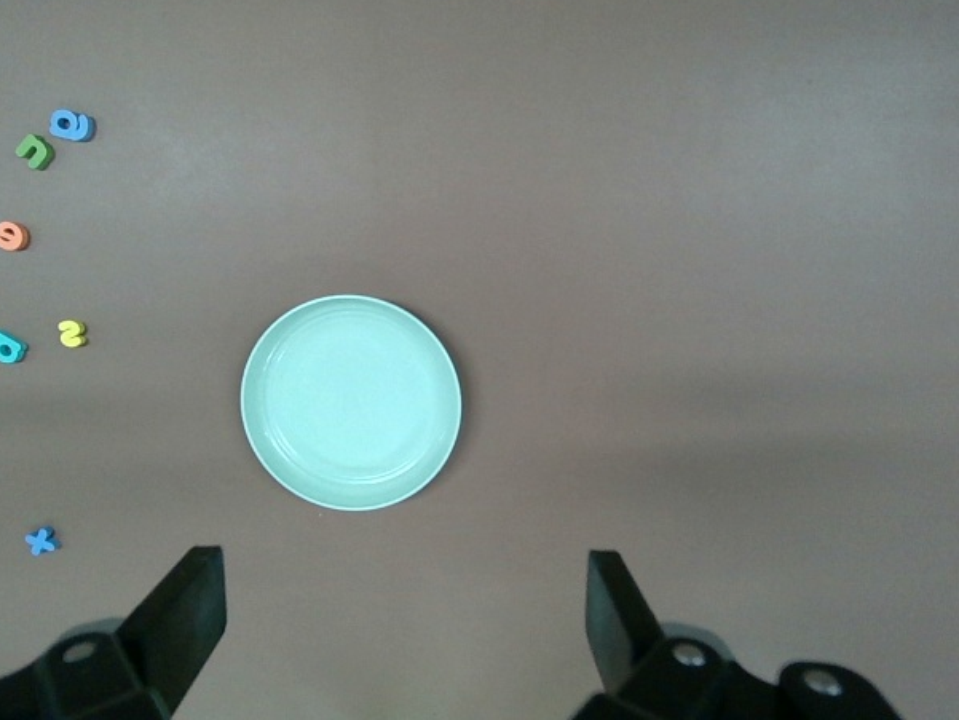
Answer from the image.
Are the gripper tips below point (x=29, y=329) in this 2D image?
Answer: yes
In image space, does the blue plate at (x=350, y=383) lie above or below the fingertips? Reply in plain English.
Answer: The blue plate at (x=350, y=383) appears above the fingertips in the camera image.
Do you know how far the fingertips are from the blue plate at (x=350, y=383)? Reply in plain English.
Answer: roughly 41.8 centimeters
